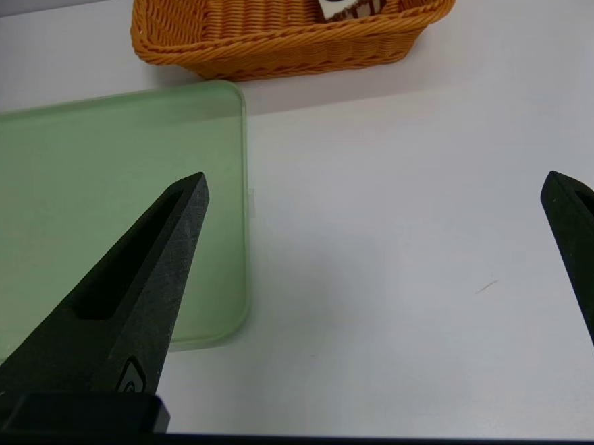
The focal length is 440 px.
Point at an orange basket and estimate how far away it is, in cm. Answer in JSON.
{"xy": [228, 22], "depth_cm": 50.2}
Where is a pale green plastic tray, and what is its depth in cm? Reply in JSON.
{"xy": [30, 184], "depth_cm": 44.8}
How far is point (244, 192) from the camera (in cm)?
41.9
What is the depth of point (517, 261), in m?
0.370
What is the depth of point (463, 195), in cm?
39.8
